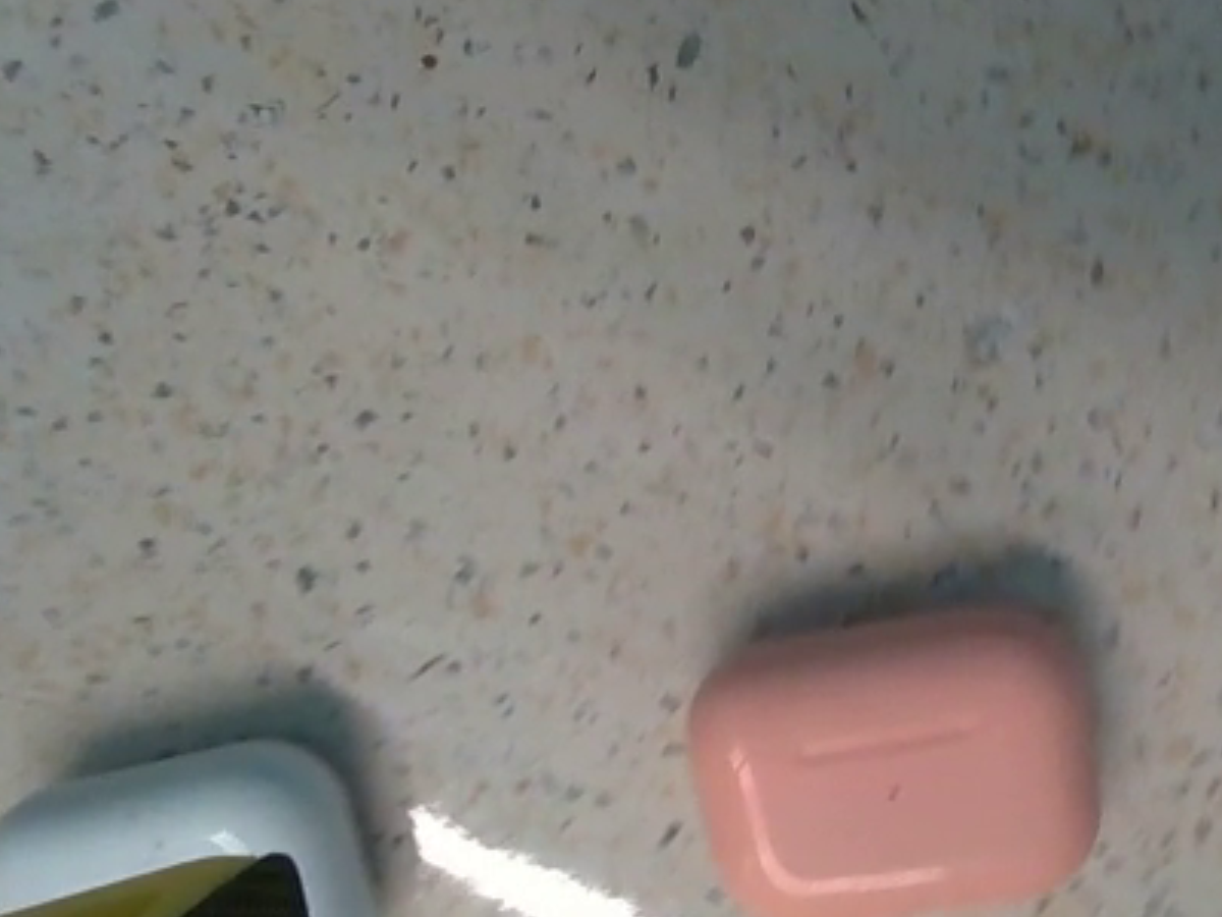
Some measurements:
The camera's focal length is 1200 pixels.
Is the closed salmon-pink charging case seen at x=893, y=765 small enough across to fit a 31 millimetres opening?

no

